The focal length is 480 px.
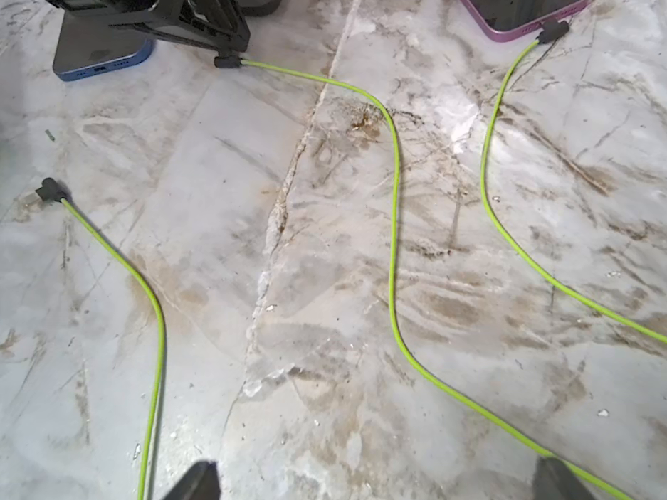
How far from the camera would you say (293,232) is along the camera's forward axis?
26.0cm

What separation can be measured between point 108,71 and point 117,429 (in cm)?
23.4

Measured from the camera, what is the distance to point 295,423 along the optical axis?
21.8cm

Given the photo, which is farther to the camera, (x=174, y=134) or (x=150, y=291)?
(x=174, y=134)

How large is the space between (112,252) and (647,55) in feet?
1.055

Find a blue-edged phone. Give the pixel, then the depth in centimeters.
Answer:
(104, 53), 34.7 centimeters

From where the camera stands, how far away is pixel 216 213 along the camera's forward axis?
0.276 meters

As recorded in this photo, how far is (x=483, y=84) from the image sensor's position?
273 mm

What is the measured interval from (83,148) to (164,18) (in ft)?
0.382

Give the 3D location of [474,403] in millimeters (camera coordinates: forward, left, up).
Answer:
(201, -60, -60)

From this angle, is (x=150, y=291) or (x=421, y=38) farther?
(x=421, y=38)

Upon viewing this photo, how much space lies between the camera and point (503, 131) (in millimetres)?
257

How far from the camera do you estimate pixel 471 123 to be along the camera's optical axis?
10.37 inches

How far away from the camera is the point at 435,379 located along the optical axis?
0.211 metres

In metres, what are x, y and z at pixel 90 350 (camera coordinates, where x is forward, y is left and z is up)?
(0.257, 0.120, -0.046)

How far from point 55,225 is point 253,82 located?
0.142 metres

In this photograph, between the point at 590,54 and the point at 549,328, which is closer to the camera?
the point at 549,328

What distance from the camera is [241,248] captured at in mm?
262

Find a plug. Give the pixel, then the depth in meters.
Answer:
(556, 32), 0.272 meters
